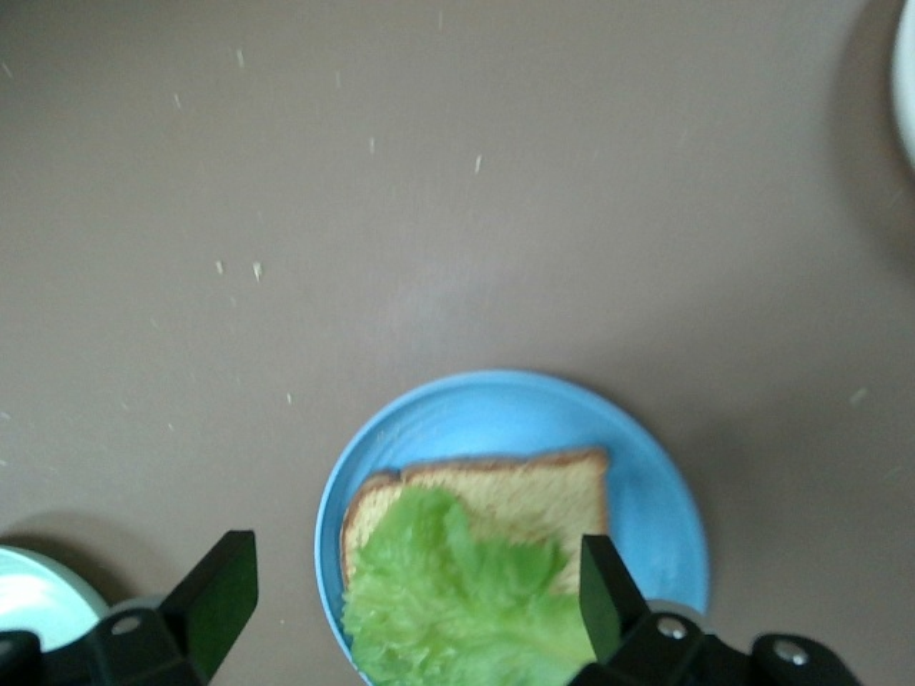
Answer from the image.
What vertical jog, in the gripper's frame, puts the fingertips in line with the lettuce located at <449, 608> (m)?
0.072 down

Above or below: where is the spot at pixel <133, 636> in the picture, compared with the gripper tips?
below

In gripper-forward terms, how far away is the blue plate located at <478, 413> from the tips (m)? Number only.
0.117

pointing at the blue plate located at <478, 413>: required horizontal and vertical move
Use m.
0.020 to the right, 0.012 up

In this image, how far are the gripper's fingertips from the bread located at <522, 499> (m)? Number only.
0.108

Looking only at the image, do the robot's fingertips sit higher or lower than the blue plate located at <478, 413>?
lower

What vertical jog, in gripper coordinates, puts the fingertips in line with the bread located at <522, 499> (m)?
0.025 down

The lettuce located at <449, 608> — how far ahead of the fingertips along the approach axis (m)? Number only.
0.083

